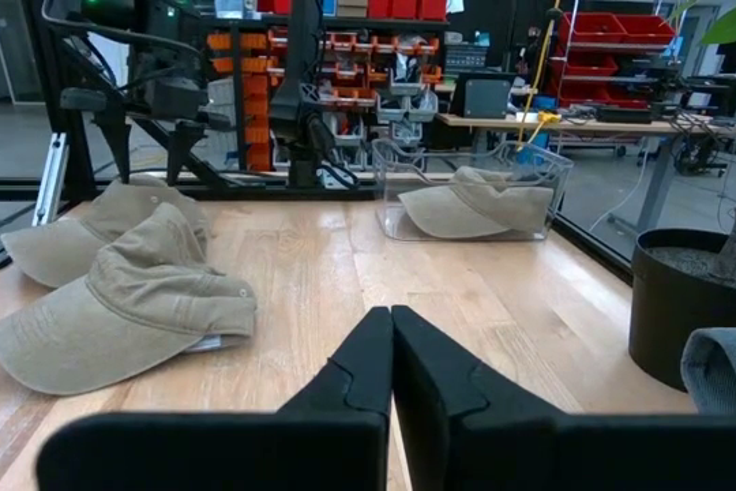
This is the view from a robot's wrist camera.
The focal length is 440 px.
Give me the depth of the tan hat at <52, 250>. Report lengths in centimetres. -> About 45 centimetres.
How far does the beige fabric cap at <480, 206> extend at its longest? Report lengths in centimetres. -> I'd say 19 centimetres.
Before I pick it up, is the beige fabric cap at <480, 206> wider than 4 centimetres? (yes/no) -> yes
